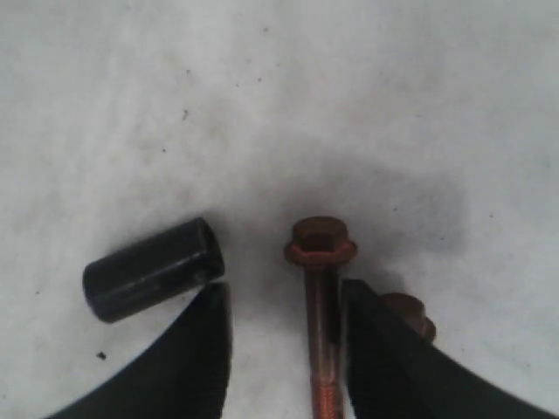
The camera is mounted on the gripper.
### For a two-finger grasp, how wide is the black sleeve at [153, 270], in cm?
Roughly 1.6 centimetres.

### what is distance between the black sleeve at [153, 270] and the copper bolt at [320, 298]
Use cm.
Roughly 4.5 centimetres.

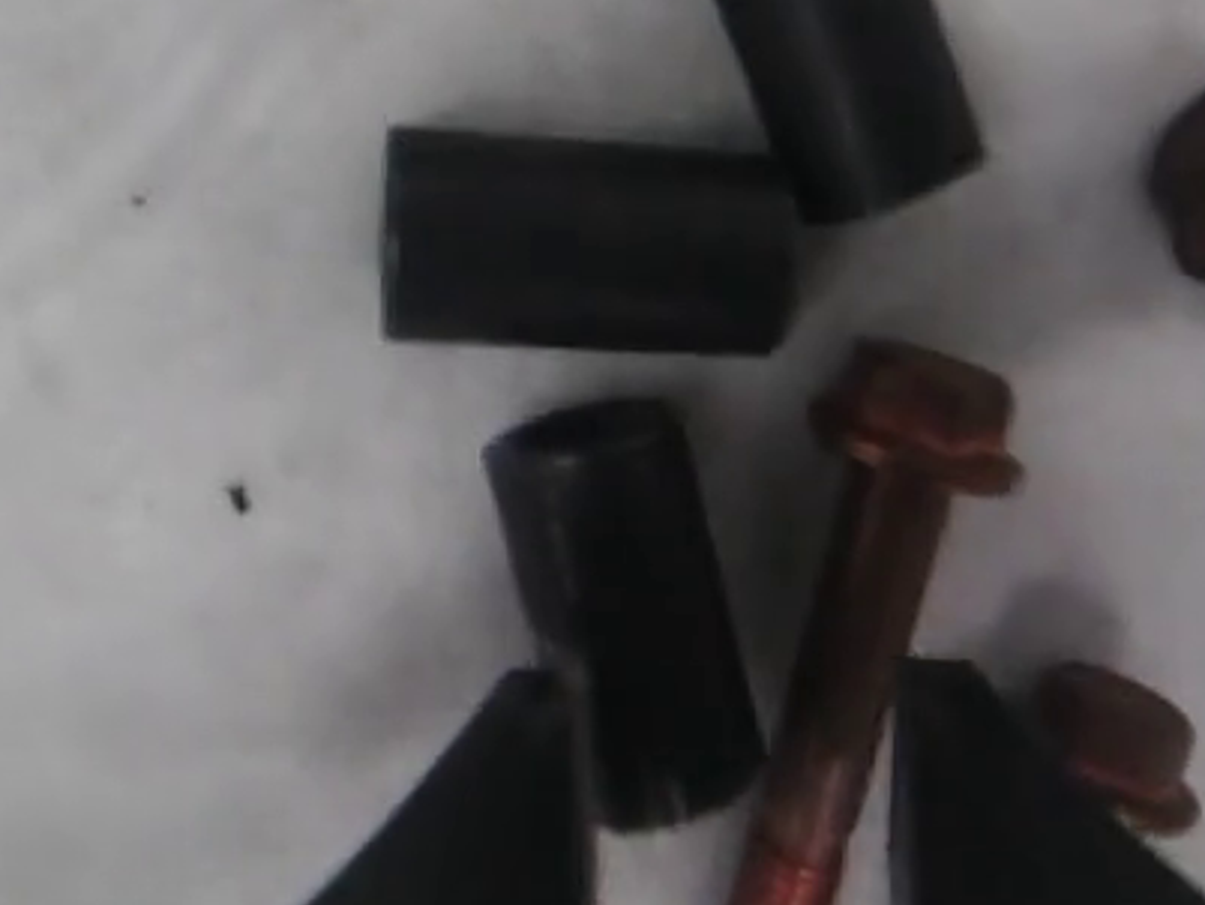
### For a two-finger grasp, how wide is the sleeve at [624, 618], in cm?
Roughly 1.7 centimetres.

